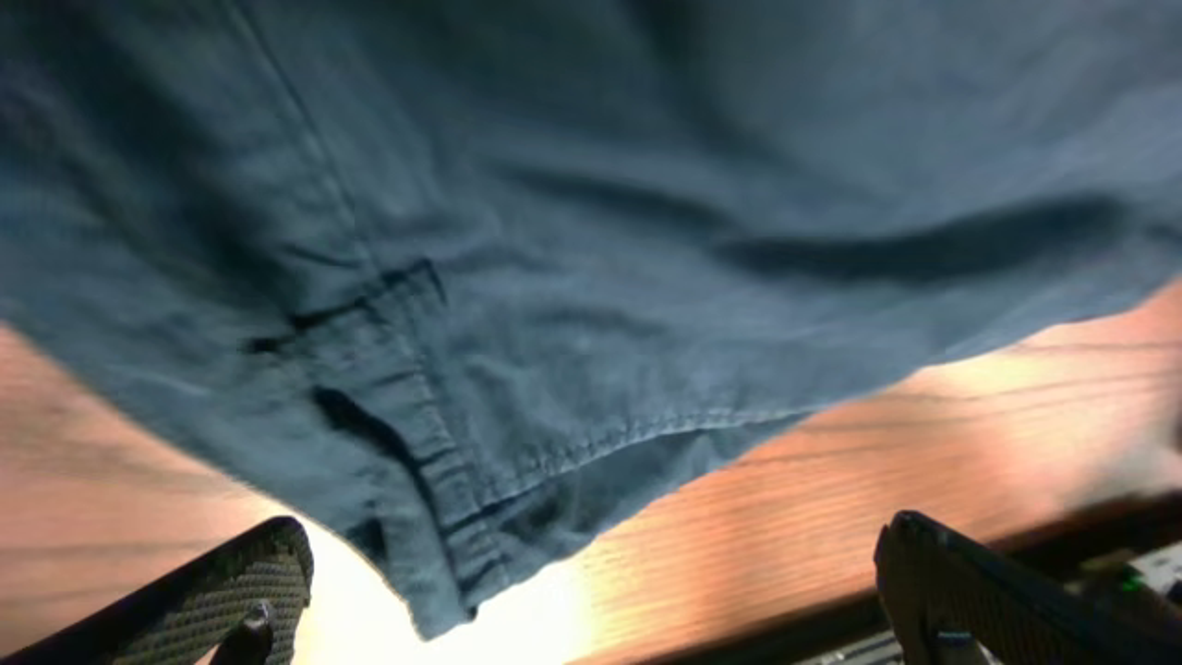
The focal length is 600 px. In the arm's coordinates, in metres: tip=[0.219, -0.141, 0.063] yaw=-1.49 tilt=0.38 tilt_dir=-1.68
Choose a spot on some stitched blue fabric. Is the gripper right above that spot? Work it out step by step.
Stitched blue fabric: at (466, 252)
Where the gripper would land: (489, 334)
Gap right in the picture ≈ -0.003 m
Gap up in the picture ≈ 0.022 m
Picture right, in the arm's axes = (cos(yaw), sin(yaw)) = (cos(-1.49), sin(-1.49)) = (0.081, -0.997)
Picture up, in the arm's axes = (-sin(yaw), cos(yaw)) = (0.997, 0.081)
Move = gap right * picture right + gap up * picture up = -0.003 * (0.081, -0.997) + 0.022 * (0.997, 0.081) = (0.022, 0.005) m
New position = tip + move = (0.219, -0.141) + (0.022, 0.005) = (0.241, -0.136) m
Length of the move = sqrt(0.022^2 + 0.005^2) = 0.023 m
Lined up (within 0.02 m)? 0.023 >= 0.02, so no
